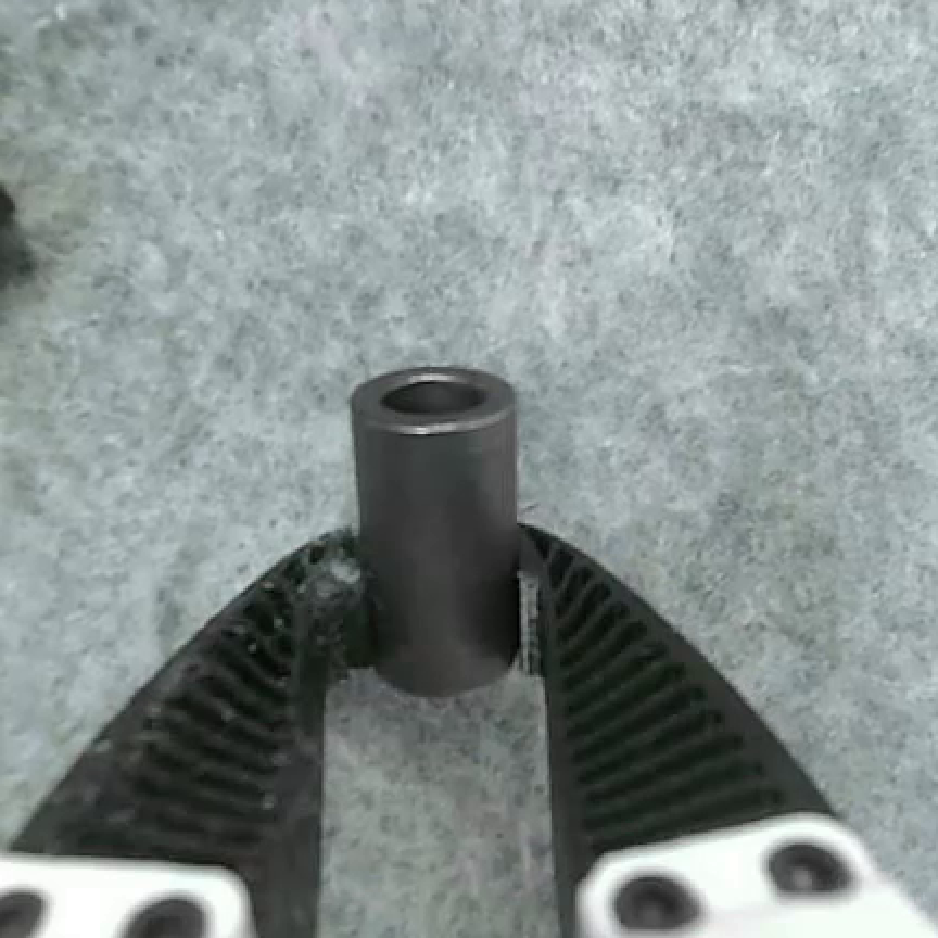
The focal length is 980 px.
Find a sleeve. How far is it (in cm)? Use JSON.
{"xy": [437, 535], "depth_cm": 10.9}
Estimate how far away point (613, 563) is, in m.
0.147
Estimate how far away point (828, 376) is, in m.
0.161
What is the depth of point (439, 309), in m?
0.136
